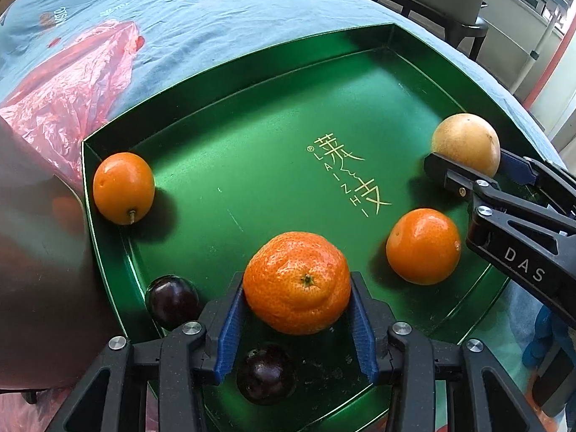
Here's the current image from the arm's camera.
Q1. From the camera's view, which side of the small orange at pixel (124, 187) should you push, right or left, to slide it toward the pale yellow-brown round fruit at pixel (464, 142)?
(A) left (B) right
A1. A

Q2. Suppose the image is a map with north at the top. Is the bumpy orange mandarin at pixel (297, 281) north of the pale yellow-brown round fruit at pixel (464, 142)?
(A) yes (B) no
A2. B

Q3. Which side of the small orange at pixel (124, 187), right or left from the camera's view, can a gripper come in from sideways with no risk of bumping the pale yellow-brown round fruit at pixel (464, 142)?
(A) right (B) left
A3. B

